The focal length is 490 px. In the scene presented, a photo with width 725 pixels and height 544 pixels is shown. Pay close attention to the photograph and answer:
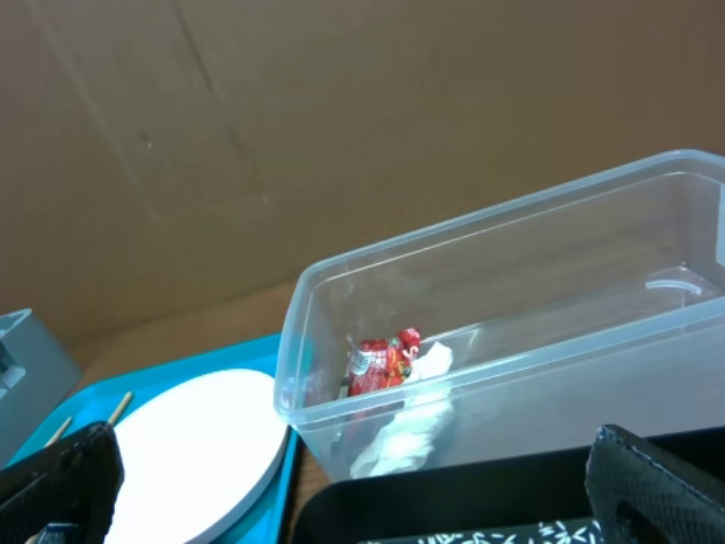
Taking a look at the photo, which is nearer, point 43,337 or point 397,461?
point 397,461

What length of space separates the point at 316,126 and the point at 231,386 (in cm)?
30.8

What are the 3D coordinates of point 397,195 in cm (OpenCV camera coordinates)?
(4.4, -9.4, 60.6)

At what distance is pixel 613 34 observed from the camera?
1.720 feet

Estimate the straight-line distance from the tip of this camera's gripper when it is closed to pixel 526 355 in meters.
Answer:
0.172

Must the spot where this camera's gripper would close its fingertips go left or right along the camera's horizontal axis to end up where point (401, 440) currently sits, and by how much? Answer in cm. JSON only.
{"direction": "right", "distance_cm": 2.4}

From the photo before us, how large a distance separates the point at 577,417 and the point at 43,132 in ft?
2.087

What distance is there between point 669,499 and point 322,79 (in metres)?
0.544

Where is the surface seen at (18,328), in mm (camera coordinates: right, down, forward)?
(-390, 64, 544)

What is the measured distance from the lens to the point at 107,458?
9.0cm

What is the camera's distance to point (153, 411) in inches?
17.69

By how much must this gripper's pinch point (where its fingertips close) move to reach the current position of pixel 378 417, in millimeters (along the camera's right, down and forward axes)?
(11, 43, 167)

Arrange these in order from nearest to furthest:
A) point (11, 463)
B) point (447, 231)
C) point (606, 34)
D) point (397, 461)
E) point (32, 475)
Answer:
point (32, 475)
point (397, 461)
point (447, 231)
point (11, 463)
point (606, 34)

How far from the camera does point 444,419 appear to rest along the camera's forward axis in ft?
0.871

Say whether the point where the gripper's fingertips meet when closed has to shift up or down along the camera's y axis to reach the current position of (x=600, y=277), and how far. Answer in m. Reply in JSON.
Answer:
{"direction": "up", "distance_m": 0.030}

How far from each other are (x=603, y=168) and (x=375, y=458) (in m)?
0.475

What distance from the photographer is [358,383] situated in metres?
0.379

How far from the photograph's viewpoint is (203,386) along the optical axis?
46.0 centimetres

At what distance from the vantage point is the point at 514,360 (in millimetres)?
245

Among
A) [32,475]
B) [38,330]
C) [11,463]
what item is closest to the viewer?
[32,475]

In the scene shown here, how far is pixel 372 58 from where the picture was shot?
536mm

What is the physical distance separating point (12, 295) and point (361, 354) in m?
0.565

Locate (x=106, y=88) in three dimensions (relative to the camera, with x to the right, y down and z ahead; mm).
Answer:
(-294, -211, 552)

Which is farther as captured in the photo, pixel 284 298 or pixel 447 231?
pixel 284 298

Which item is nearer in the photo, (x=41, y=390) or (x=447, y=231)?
(x=447, y=231)

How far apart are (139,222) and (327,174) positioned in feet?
0.829

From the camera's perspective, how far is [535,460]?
0.256m
